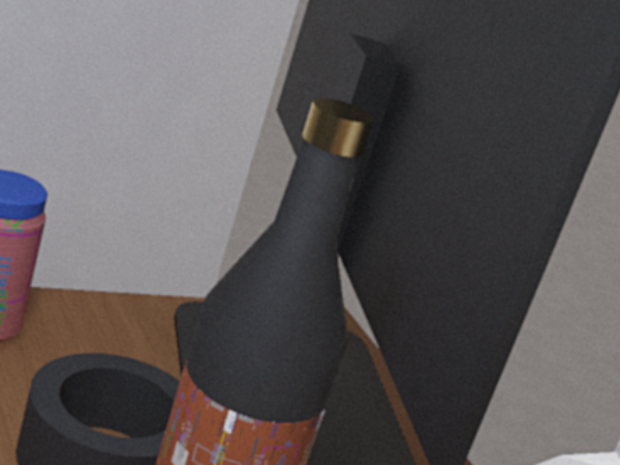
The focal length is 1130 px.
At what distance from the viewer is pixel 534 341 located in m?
2.672

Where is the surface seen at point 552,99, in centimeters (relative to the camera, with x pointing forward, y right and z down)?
(53.4, 11.4, -6.2)

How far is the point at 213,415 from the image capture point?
21.79 inches

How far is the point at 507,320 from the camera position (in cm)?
53.5

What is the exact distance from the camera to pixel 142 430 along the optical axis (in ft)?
2.484

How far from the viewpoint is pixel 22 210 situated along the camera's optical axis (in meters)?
0.774

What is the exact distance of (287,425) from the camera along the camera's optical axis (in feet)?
1.819

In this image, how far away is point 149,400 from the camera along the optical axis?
0.749m

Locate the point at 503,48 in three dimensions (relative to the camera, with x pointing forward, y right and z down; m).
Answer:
(0.599, 0.102, -0.097)

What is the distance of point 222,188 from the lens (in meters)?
1.285

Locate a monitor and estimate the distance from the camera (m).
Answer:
(463, 127), 0.631 m
